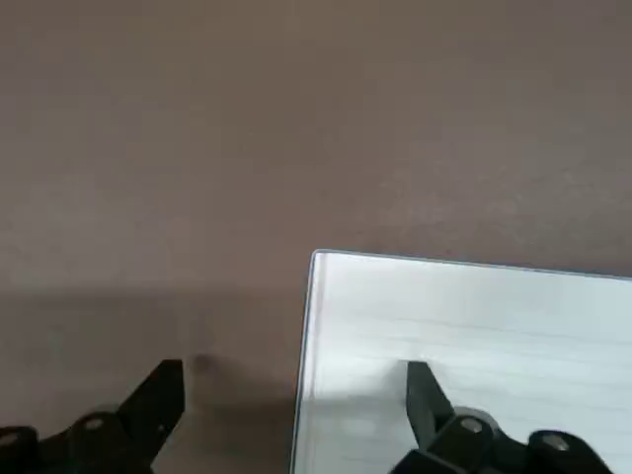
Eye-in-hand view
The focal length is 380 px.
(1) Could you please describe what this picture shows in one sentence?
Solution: A white, faintly lined page with a thin dark edge rests on a plain brown surface, with two black gripper fingers at the bottom of the view.
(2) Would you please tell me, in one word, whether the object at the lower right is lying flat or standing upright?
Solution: Flat
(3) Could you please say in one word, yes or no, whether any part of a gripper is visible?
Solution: Yes
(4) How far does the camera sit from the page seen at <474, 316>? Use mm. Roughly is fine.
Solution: The depth is 148 millimeters.
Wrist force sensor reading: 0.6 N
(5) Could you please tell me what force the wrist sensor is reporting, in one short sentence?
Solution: The wrist force sensor is reporting 0.6 N.
